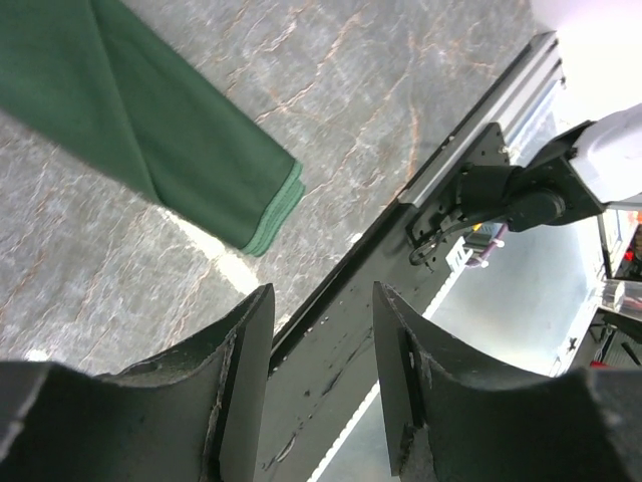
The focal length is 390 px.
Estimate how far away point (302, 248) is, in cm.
33.0
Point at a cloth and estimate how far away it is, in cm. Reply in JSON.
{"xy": [90, 77], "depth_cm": 20.2}
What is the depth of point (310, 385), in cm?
35.5
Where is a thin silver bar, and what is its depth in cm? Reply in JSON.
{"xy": [507, 105], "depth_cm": 50.3}
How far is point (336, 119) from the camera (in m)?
0.334
